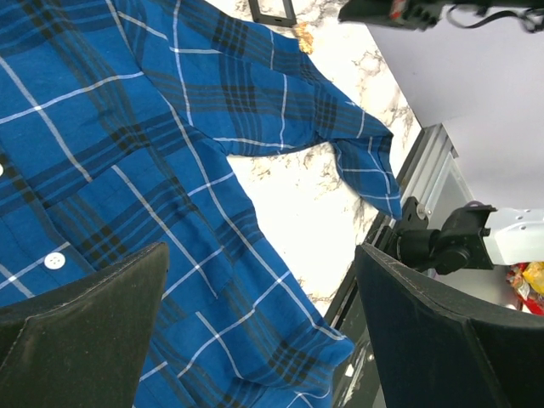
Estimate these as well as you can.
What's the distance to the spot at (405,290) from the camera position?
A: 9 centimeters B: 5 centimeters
A
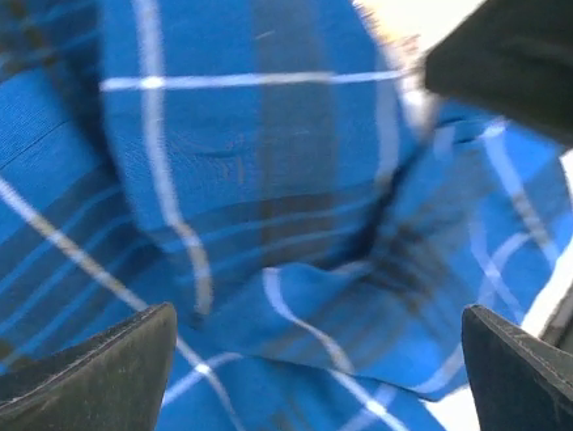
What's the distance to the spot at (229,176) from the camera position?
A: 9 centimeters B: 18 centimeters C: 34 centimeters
B
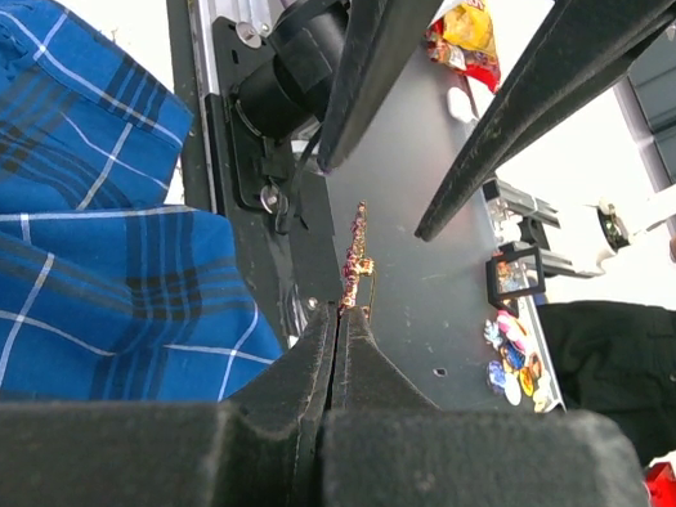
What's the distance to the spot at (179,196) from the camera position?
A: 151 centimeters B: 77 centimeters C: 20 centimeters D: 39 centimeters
D
